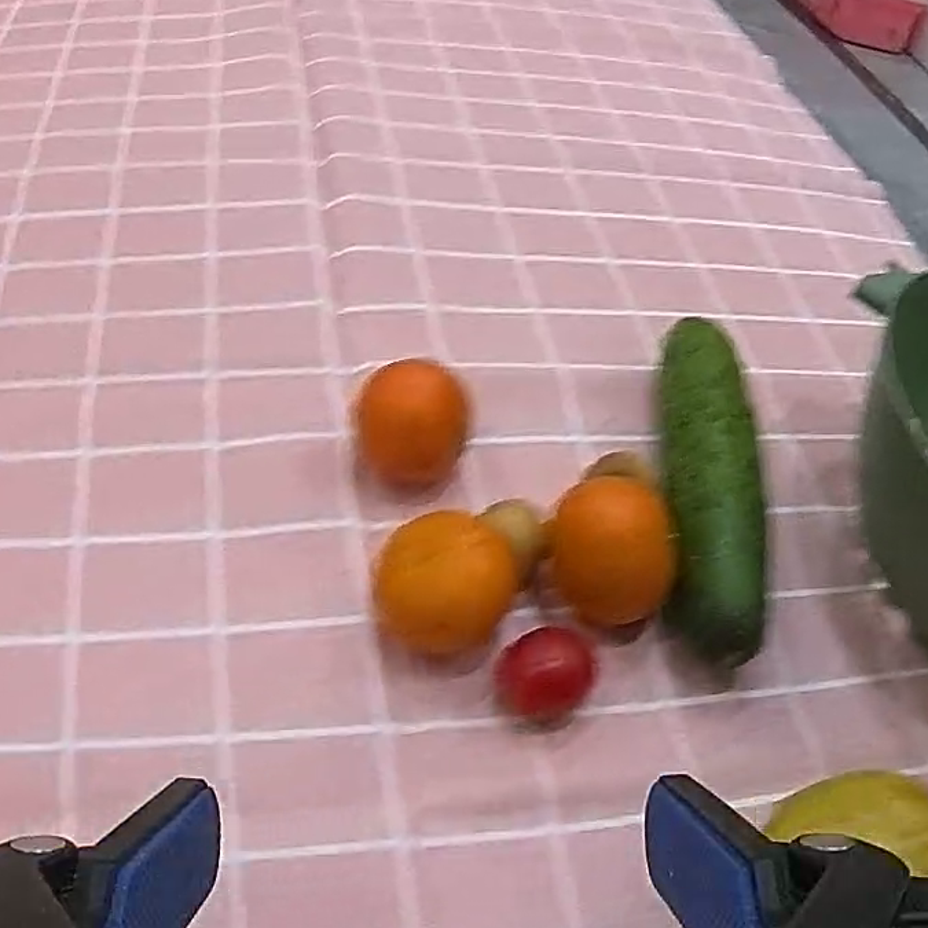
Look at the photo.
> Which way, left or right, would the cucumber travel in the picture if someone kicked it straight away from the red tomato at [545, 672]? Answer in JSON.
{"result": "right"}
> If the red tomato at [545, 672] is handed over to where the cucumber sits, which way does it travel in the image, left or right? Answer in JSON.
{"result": "right"}
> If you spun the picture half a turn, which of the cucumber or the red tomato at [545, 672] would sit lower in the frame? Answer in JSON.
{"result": "the cucumber"}
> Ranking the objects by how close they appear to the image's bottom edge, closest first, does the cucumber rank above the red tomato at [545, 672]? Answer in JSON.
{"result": "no"}
